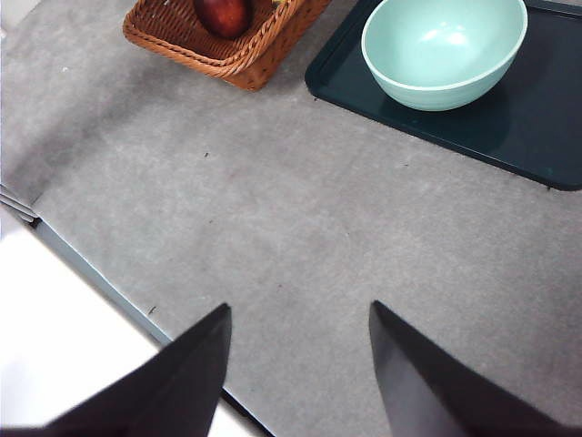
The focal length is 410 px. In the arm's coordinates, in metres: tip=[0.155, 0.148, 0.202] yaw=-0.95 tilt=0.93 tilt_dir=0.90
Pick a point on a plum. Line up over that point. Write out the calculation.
Plum: pixel (224, 14)
Where the gripper would land: (393, 388)
Error right in the image: about -0.125 m
Error up in the image: about 0.358 m
Image right, in the arm's axes = (cos(yaw), sin(yaw)) = (cos(-0.95), sin(-0.95)) = (0.582, -0.813)
Image up, in the arm's axes = (-sin(yaw), cos(yaw)) = (0.813, 0.582)
Move = error right * image right + error up * image up = -0.125 * (0.582, -0.813) + 0.358 * (0.813, 0.582) = (0.218, 0.310) m
Target = tip + move = (0.155, 0.148) + (0.218, 0.310) = (0.373, 0.458) m
Length of the move = sqrt(0.218^2 + 0.310^2) = 0.379 m
Lined up before moving (within 0.02 m)? 0.379 >= 0.02, so no
